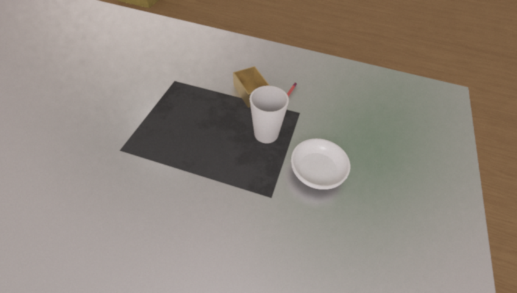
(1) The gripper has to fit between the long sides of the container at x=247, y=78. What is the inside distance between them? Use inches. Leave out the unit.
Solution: 2.0
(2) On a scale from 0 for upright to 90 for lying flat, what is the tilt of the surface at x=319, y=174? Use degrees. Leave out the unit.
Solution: 90
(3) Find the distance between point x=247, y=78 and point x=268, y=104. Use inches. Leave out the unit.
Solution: 5.8
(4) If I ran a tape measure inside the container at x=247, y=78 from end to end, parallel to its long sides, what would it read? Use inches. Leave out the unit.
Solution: 3.0
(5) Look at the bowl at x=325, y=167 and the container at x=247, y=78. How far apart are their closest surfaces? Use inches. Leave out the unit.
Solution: 5.9
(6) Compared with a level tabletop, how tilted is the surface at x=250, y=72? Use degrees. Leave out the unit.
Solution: 90
